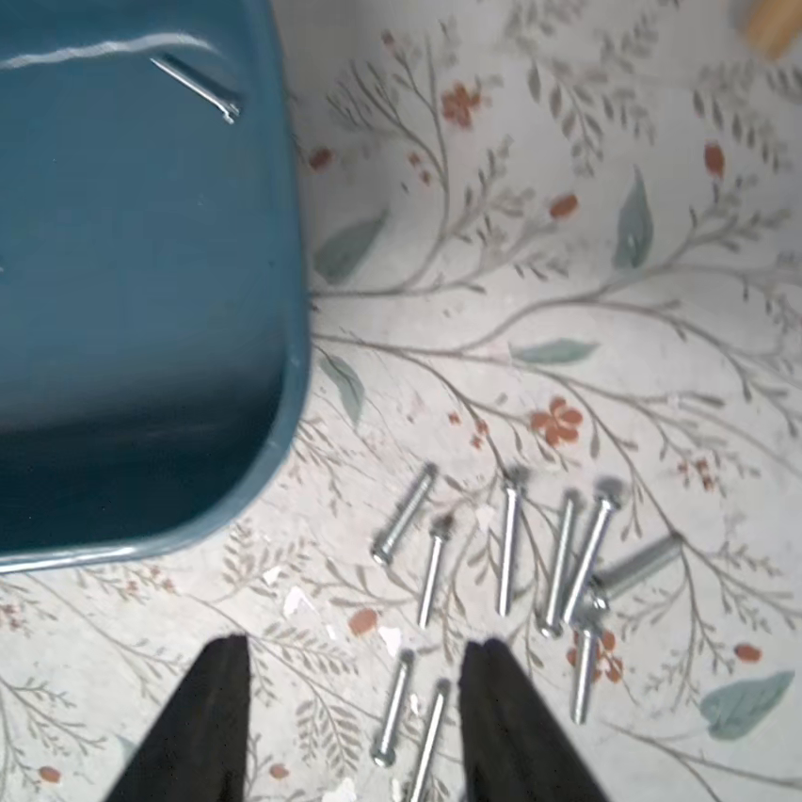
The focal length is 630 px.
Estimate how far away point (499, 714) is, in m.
0.075
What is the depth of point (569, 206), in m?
0.215
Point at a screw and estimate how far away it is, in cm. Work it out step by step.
Pixel: (384, 543)
Endpoints: (376, 561), (431, 464)
Size in the image = sqrt((431 - 376)^2 + (561 - 464)^2) = 112 px
Physical size ≈ 3.7 cm
Depth = focal length * physical size / size in the image = 630 * 3.7 / 112 = 20.8 cm
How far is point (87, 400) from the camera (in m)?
0.229
